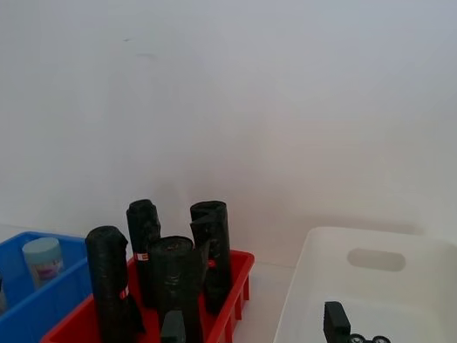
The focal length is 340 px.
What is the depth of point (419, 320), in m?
0.469
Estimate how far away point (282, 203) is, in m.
0.580
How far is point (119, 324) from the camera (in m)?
0.396
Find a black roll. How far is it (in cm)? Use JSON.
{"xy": [209, 217], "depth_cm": 42.9}
